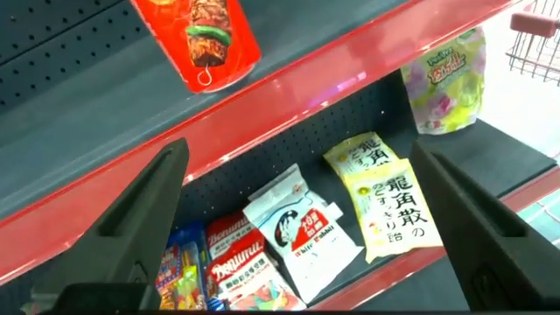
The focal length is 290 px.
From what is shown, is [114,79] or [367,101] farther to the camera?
[367,101]

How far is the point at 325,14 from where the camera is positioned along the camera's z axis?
0.749ft

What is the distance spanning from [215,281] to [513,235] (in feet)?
1.75

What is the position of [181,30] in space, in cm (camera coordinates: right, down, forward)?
(-6.3, -8.5, 18.2)

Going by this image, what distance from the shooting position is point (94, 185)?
0.20 meters

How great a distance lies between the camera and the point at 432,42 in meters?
0.22

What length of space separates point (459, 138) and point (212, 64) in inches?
23.35

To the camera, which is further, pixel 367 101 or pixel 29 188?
pixel 367 101

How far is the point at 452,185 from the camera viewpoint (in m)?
0.10

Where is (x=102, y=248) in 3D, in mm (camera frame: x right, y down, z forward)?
(-46, 22, 75)

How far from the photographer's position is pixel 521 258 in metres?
0.07

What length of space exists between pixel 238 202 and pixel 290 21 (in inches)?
19.77

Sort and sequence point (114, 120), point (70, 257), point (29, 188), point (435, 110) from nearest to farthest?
point (70, 257) < point (29, 188) < point (114, 120) < point (435, 110)

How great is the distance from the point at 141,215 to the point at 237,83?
14.2cm

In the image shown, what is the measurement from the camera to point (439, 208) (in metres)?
0.10

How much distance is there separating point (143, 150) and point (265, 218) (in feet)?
1.31

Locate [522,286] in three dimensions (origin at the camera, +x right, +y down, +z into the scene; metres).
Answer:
(0.058, 0.029, 0.069)

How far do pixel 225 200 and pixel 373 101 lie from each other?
41.1 cm

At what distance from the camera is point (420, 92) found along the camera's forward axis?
0.59 metres

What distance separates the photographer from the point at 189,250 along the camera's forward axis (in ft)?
2.01

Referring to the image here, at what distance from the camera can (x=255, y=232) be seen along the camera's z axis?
57.9cm

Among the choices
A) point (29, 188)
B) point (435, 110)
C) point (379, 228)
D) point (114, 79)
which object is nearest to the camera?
point (29, 188)

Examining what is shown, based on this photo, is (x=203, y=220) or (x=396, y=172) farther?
(x=203, y=220)
